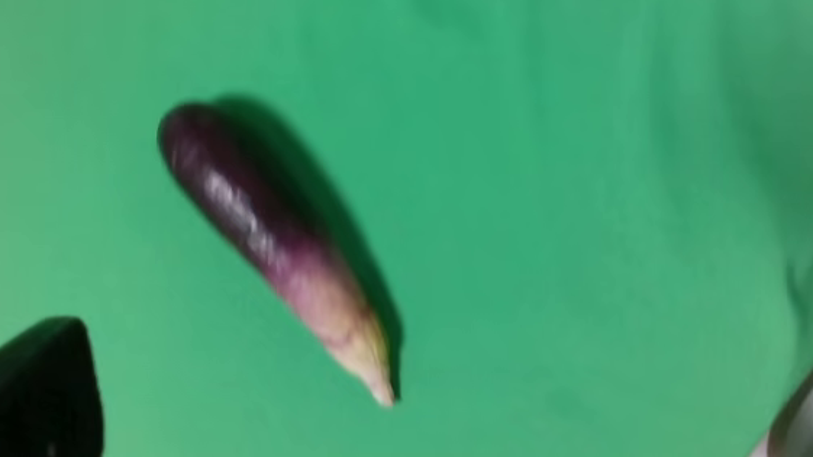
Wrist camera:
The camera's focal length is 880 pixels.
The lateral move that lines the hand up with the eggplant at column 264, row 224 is 7.2 centimeters to the left.
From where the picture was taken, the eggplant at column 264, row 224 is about 38.7 centimeters away.
